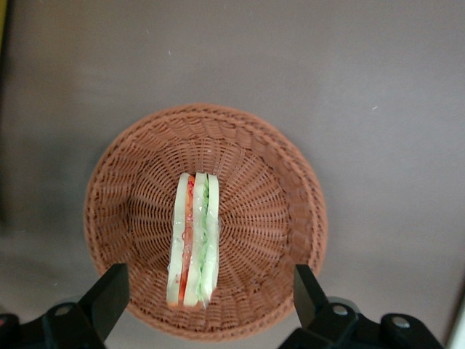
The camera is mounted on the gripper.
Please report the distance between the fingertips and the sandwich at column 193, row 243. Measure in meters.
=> 0.144 meters
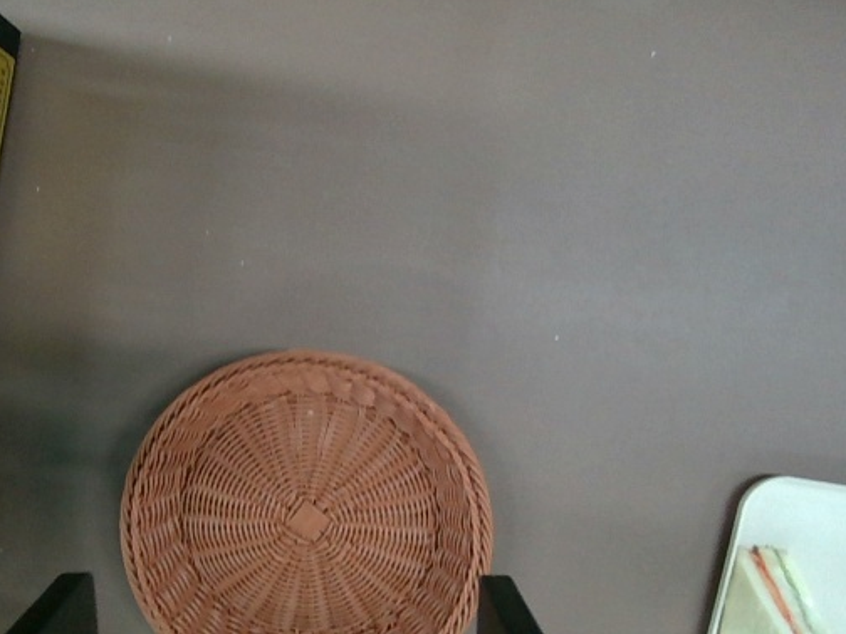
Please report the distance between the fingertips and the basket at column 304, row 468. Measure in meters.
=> 0.380 meters
